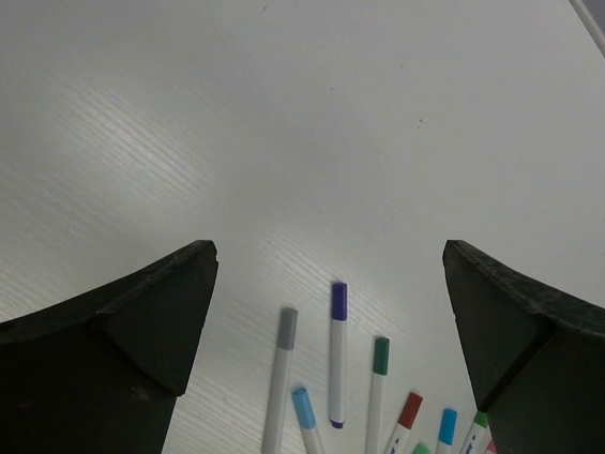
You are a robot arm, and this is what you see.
(1) Along the line the hand is pointing, how far ahead of the fingertips does the grey cap seen at [289, 315] lie? Roughly is fine. Spell it out.
Solution: Sixty millimetres.
(2) Determine whether the green cap seen at [381, 346] is positioned to the right of the gripper in the frame. Yes or no?
Solution: Yes.
(3) my fingertips and the red cap seen at [410, 410], less than 100 millimetres apart? Yes or no?
Solution: No.
(4) What's the spacing between the jaw tips and the purple cap seen at [338, 288]? Roughly is fine. Spell it out.
Solution: Two hundred twelve millimetres.
